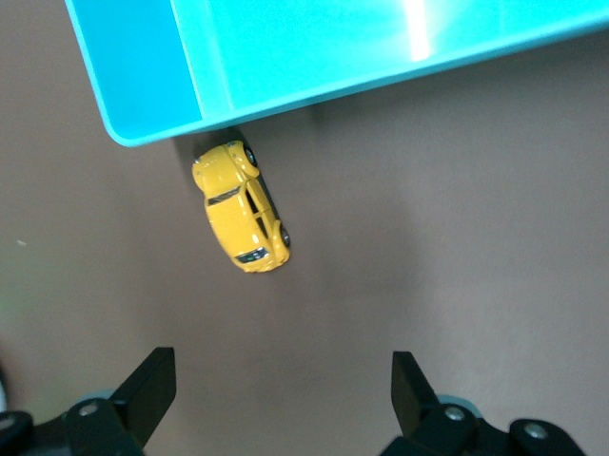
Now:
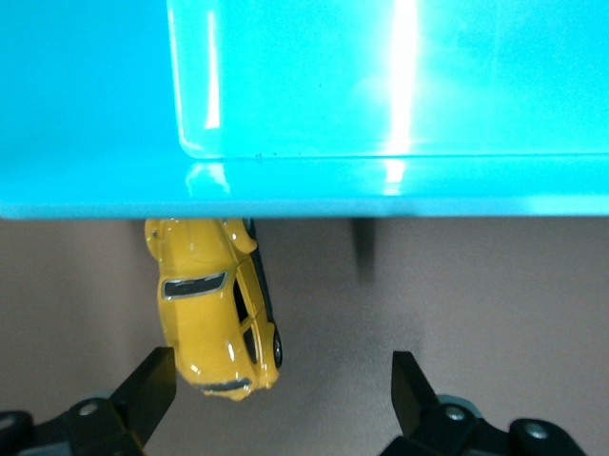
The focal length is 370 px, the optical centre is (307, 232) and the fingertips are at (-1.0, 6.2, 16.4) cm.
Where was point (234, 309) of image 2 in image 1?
[248, 205]
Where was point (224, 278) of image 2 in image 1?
[239, 189]
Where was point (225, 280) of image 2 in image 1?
[240, 190]
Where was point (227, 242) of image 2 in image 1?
[240, 171]
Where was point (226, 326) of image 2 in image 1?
[244, 215]
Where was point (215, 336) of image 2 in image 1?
[239, 222]
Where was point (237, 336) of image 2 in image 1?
[252, 220]
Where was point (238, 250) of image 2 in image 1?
[247, 174]
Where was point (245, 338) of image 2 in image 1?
[258, 221]
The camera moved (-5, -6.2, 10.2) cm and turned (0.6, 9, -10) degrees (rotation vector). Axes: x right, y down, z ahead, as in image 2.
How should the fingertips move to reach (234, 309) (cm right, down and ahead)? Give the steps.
In image 1: (248, 205)
Lens distortion: small
Corrected for the turn = (248, 205) rotated by (-0.6, -9, 10) degrees = (192, 193)
Shift in y = 193 - 309 = -116 px
Pixels from centre = 193 - 232 = -39 px
Depth = (focal length · move down - pixels from centre · move ahead) / shift = (370 · (-6.2) - (-39) · 10.2) / (-116) = (-2294 - (-397.8)) / (-116) = -1896.2 / (-116) = 16.3 cm
Right of the camera = (x - centre x) · depth / focal length = (234 - 307) · 16.3 / 370 = -3.2 cm
Down from the camera = (y - centre y) · depth / focal length = (309 - 232) · 16.3 / 370 = 3.4 cm
Offset = (right, down, depth) - fingertips = (-3.2, 3.4, 16.3) - (-1.0, 6.2, 16.4) = (-2.2, -2.8, -0.1) cm
If I closed now, would that point be between the fingertips? no
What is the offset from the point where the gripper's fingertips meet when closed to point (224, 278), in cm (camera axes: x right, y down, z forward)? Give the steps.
In image 1: (239, 189)
Lens distortion: small
Corrected for the turn = (239, 189) rotated by (-0.6, -9, 10) degrees = (186, 174)
Shift in y = 174 - 278 = -104 px
Pixels from centre = 174 - 232 = -58 px
Depth = (focal length · move down - pixels from centre · move ahead) / shift = (370 · (-6.2) - (-58) · 10.2) / (-104) = (-2294 - (-591.6)) / (-104) = -1702.4 / (-104) = 16.4 cm
Right of the camera = (x - centre x) · depth / focal length = (224 - 307) · 16.4 / 370 = -3.7 cm
Down from the camera = (y - centre y) · depth / focal length = (278 - 232) · 16.4 / 370 = 2.0 cm
Offset = (right, down, depth) - fingertips = (-3.7, 2.0, 16.4) - (-1.0, 6.2, 16.4) = (-2.7, -4.2, 0.0) cm
If I closed now, would that point be between the fingertips? no
